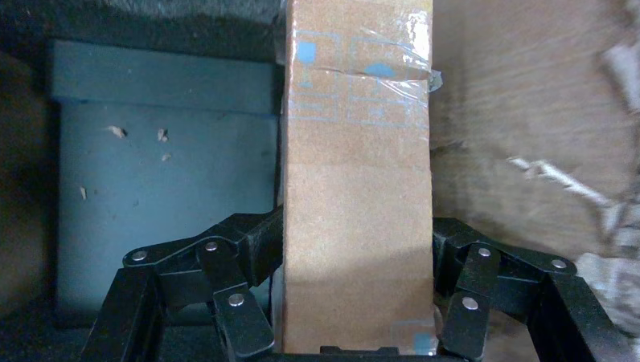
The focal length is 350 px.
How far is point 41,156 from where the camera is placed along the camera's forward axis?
0.860ft

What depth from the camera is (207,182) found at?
11.35 inches

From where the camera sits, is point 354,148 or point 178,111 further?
point 178,111

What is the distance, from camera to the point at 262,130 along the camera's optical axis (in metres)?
0.29

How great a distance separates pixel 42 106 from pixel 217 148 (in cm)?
13.0

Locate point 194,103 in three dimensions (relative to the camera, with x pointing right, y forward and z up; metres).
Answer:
(-0.096, 0.271, 0.059)

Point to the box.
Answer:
[356, 193]

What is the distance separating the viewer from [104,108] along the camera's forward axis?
26.9 centimetres

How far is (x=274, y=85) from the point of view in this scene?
0.927 ft

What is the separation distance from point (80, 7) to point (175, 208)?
5.88 inches

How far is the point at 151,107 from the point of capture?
0.902 feet

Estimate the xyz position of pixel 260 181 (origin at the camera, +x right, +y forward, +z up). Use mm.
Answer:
(-50, 296, 0)

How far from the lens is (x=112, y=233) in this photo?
0.28 m

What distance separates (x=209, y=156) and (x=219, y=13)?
0.12 metres

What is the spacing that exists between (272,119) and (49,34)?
0.516 feet

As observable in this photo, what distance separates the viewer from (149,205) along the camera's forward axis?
0.923 feet

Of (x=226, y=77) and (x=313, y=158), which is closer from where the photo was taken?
(x=313, y=158)
